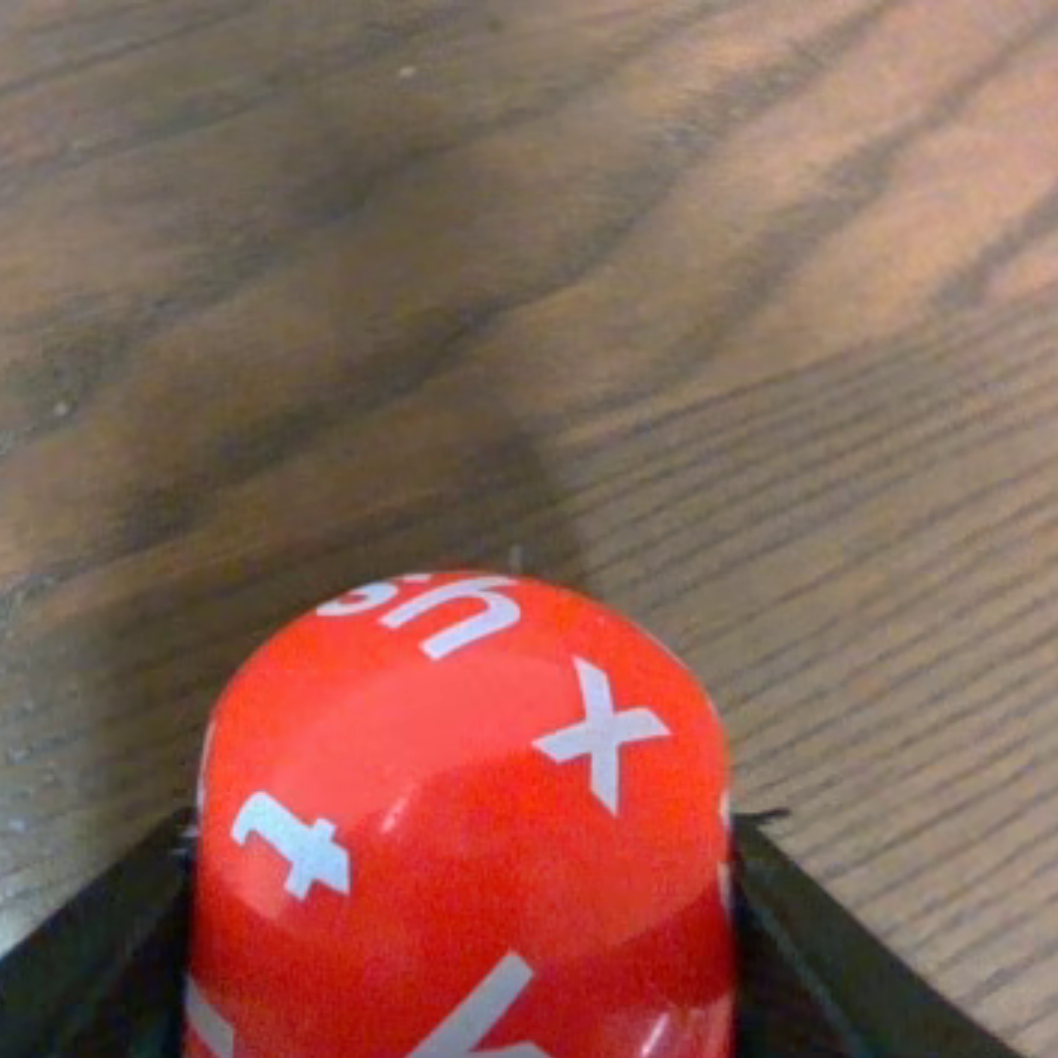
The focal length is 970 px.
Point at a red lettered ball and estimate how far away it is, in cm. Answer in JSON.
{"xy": [464, 922], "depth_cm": 7.0}
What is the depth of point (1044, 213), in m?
0.157
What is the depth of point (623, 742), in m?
0.077
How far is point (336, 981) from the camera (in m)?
0.070
